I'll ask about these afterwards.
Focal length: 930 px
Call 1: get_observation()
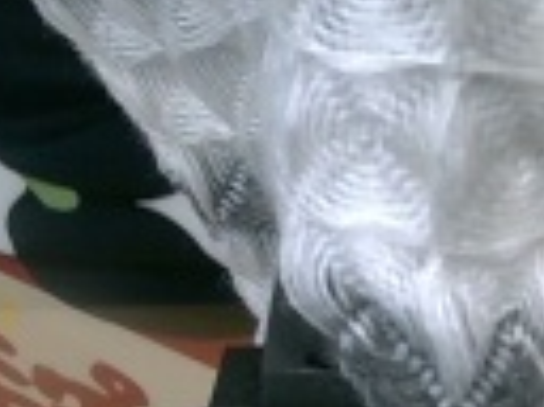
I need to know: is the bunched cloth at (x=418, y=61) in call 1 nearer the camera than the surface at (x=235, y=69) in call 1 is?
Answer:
Yes
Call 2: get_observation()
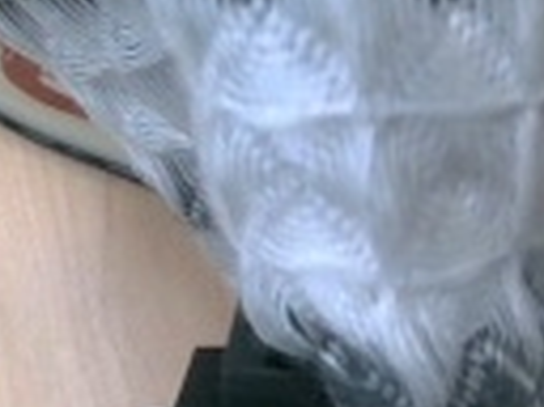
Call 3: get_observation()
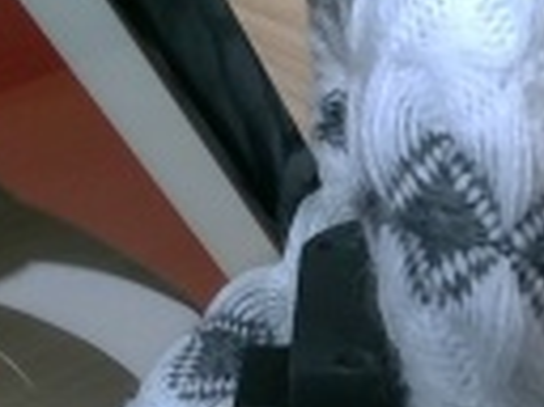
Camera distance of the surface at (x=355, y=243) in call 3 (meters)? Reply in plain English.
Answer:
Seen from the camera, the surface at (x=355, y=243) in call 3 lies at a depth of 0.096 m.
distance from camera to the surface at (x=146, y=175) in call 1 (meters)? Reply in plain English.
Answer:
Measured from the camera, the surface at (x=146, y=175) in call 1 is 0.144 m away.
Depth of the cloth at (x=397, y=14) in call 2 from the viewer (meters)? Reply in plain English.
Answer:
From where the picture was taken, the cloth at (x=397, y=14) in call 2 is about 0.059 m away.
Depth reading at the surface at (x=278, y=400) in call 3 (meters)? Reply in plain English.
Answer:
The depth at the surface at (x=278, y=400) in call 3 is 0.082 m.
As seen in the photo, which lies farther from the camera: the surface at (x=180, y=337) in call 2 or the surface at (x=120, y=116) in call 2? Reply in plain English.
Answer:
As for the surface at (x=180, y=337) in call 2 and the surface at (x=120, y=116) in call 2, the farther away is the surface at (x=180, y=337) in call 2.
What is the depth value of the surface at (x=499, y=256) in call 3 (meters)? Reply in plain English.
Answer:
The surface at (x=499, y=256) in call 3 lies at roughly 0.067 m from the camera.
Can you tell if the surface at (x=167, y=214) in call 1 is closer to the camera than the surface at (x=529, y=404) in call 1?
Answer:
No
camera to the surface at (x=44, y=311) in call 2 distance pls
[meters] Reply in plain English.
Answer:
In camera coordinates, the surface at (x=44, y=311) in call 2 has a depth of 0.172 m.
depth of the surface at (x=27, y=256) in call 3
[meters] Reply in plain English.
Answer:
Looking through the camera, the surface at (x=27, y=256) in call 3 is about 0.142 m away.
